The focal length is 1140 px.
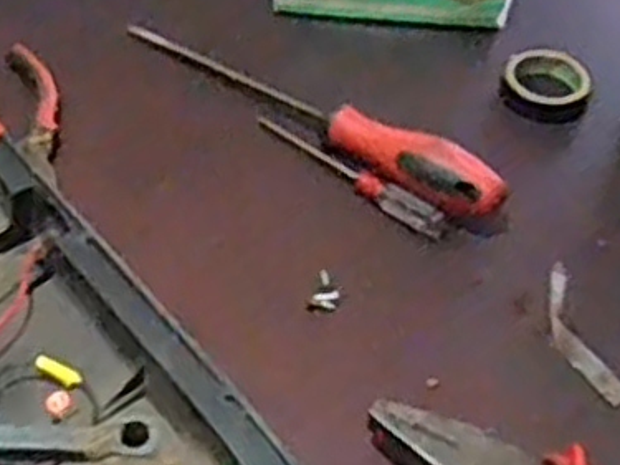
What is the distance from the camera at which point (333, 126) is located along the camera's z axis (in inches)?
23.62

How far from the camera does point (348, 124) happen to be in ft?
1.958

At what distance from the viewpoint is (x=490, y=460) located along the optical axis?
1.536 feet

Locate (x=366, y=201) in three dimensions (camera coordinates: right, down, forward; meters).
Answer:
(0.029, -0.016, 0.590)

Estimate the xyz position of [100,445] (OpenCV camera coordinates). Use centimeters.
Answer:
(-7.5, 7.6, 41.1)

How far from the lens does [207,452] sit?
0.436m

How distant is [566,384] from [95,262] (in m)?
0.220

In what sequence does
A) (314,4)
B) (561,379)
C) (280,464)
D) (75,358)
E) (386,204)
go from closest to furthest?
1. (280,464)
2. (75,358)
3. (561,379)
4. (386,204)
5. (314,4)

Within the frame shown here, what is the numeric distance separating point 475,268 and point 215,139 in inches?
6.33

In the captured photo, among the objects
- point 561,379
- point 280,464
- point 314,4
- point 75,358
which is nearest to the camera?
point 280,464

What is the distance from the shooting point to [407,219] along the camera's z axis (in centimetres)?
58.0

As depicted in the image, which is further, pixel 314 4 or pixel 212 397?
pixel 314 4

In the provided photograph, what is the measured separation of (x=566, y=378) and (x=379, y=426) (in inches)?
4.01

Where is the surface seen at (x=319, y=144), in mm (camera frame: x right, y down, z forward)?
(5, -47, 605)

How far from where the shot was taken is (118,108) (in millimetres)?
639

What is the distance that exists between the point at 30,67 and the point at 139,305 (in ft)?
0.768

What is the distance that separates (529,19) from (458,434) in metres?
0.455

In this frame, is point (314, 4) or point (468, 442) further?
point (314, 4)

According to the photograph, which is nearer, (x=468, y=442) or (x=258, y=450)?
(x=258, y=450)

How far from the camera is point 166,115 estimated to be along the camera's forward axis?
0.632m

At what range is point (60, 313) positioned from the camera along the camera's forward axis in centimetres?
47.9

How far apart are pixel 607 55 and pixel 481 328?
35.0cm

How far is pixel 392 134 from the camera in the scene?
1.928ft
